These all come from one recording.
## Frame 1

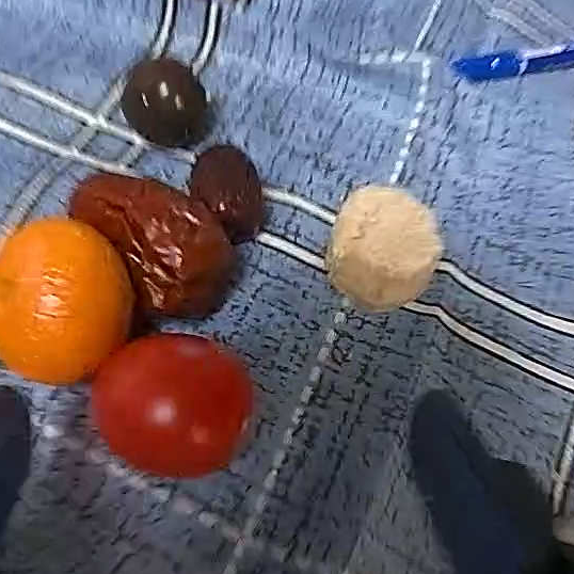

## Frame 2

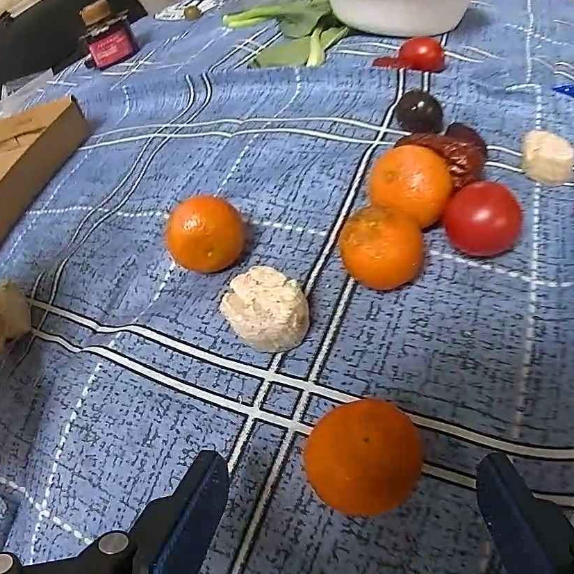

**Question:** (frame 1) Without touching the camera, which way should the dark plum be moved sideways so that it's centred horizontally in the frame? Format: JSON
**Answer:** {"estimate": "right"}

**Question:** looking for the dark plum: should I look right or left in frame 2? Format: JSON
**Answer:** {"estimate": "right"}

